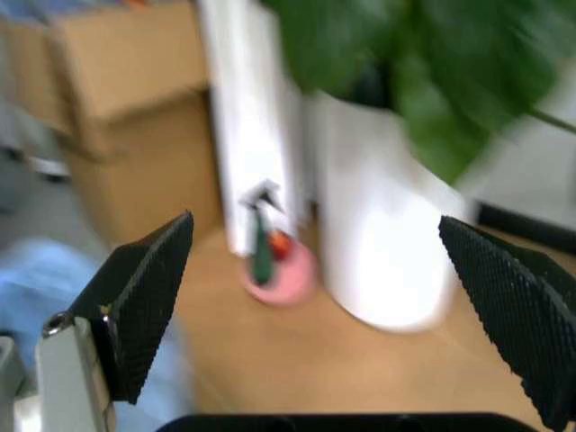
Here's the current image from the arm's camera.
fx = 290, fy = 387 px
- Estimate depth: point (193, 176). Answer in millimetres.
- 929 millimetres
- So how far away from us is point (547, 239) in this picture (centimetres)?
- 85.9 centimetres
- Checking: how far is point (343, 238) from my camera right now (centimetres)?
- 69.4 centimetres
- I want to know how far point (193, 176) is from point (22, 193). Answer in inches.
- 38.9 inches
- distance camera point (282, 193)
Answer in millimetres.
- 856 millimetres
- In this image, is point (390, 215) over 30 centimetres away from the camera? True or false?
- True
